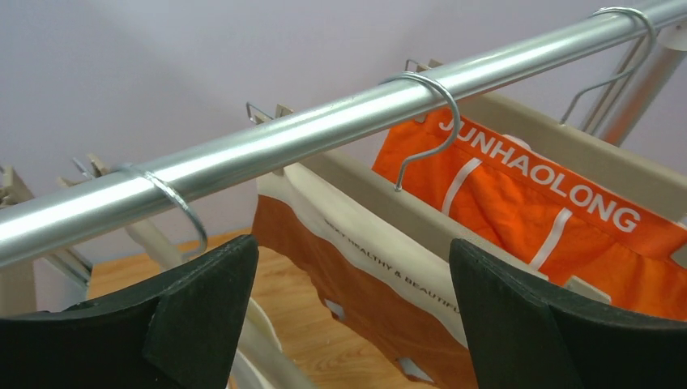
**Where in the image can you see a rail?**
(x=324, y=128)

**the depth at the surface at (x=129, y=177)?**
The depth is 12.6cm.

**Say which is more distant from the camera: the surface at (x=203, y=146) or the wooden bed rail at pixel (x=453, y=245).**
I don't see a wooden bed rail.

**I'd like the distance from the camera to the orange briefs at pixel (x=526, y=215).**
Somewhere near 34.7cm.

